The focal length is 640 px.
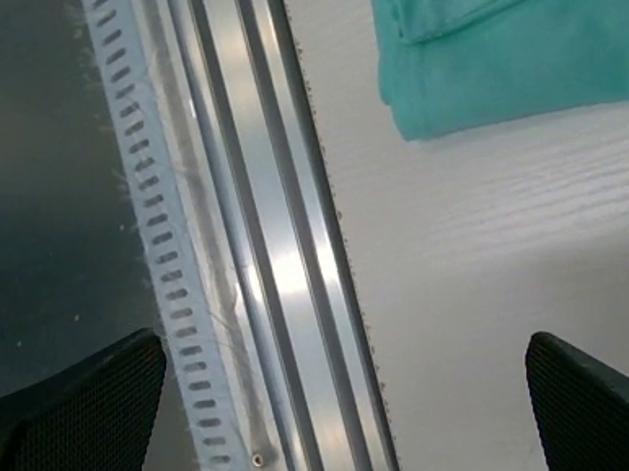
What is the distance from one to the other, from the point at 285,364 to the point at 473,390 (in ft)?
0.336

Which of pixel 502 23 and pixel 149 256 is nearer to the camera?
pixel 502 23

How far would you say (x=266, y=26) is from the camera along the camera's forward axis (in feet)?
1.058

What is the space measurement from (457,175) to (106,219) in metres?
0.226

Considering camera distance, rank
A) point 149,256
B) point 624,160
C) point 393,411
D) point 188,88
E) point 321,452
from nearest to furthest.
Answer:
1. point 624,160
2. point 393,411
3. point 321,452
4. point 188,88
5. point 149,256

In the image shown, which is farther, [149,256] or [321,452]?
[149,256]

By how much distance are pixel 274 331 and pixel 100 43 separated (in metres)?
0.201

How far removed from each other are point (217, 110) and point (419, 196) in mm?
125

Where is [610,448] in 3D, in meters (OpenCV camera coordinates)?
(0.047, 0.034, 0.097)

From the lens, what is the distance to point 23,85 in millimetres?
431

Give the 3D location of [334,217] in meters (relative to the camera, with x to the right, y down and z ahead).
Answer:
(0.010, -0.008, 0.309)

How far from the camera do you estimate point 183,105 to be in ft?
1.159

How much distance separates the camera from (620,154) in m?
0.233

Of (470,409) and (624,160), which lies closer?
(624,160)

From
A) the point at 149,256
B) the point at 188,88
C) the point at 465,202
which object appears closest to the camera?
the point at 465,202

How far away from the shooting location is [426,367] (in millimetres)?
287

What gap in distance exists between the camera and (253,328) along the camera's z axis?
341 mm

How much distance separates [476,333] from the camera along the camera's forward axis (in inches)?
10.69

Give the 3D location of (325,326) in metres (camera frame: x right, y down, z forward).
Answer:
(0.006, 0.046, 0.317)

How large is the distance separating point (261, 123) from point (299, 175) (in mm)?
35

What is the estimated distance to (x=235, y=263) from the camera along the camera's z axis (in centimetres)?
34.3

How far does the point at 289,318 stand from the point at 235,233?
0.054 m

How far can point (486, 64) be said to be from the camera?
248 mm
